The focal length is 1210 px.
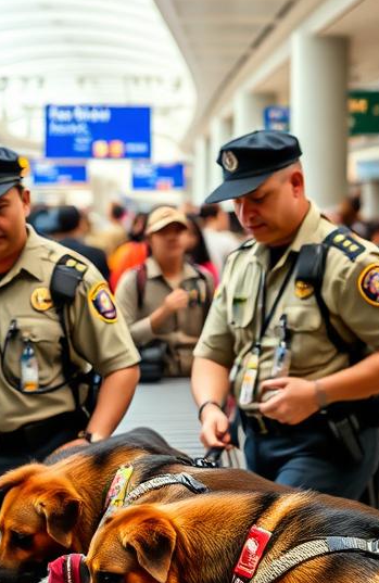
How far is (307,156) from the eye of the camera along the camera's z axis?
58.9 feet

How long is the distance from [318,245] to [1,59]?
44.2 m

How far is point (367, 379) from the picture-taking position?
3.88 metres

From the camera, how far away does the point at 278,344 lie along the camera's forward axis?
3973mm

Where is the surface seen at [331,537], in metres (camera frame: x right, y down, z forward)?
(0.26, 0.45, 2.20)

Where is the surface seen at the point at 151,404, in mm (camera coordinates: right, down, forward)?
(-201, 601, 6413)

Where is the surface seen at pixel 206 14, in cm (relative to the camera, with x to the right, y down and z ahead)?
(29, -452, 1985)

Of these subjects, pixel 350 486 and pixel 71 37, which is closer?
pixel 350 486

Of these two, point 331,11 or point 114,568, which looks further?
point 331,11

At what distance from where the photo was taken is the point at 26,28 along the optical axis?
40363 millimetres

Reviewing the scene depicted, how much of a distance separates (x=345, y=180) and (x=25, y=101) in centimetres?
4160

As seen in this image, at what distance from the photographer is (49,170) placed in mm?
44141

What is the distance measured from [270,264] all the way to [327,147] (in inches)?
559

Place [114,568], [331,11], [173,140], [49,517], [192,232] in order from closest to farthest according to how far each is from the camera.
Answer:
[114,568]
[49,517]
[192,232]
[331,11]
[173,140]

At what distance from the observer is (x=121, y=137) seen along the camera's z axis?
33.7 m

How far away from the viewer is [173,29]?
2186 centimetres

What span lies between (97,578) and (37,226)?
6.99 metres

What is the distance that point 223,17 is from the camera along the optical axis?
20132mm

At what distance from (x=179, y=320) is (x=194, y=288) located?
208 mm

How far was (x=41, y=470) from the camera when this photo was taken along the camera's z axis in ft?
10.5

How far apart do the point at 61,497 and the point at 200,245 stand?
6.22 m

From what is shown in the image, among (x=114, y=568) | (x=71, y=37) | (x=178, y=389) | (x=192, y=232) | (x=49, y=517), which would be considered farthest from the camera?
(x=71, y=37)

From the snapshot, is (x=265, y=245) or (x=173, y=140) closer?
(x=265, y=245)
